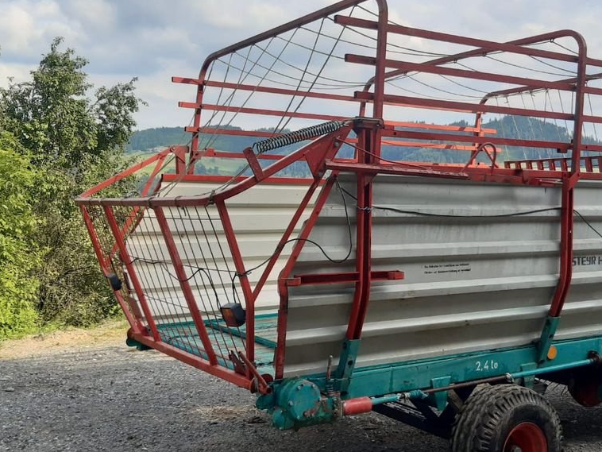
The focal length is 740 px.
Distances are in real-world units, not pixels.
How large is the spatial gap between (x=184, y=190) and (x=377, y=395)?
2.21 metres

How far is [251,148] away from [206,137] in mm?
1871

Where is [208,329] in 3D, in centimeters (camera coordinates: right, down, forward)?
(-62, 70, 508)

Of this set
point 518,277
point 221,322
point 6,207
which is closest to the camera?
point 518,277

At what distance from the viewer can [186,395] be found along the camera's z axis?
660 centimetres

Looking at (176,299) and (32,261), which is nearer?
(176,299)

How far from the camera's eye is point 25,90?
14546 millimetres

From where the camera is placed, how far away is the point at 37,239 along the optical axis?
1067 cm

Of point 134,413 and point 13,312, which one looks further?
point 13,312

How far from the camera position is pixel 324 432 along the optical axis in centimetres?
546

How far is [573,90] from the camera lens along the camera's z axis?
13.7 feet

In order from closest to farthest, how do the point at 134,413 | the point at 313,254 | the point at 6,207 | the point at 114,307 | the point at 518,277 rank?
the point at 313,254
the point at 518,277
the point at 134,413
the point at 6,207
the point at 114,307

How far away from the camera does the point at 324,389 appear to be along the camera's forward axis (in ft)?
12.0

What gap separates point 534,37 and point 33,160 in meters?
10.0

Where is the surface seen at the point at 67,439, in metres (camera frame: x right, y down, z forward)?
(-1.70, 1.55, 5.49)

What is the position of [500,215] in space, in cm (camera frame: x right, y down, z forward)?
(108, -6, 398)

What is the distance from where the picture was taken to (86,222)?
492 centimetres

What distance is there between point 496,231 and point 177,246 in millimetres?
2552

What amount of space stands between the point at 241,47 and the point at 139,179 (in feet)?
26.3

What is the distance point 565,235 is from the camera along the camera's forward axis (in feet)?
13.7

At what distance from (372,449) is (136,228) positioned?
2.20m

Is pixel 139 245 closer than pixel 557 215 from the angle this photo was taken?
No

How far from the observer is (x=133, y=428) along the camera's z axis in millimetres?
5719
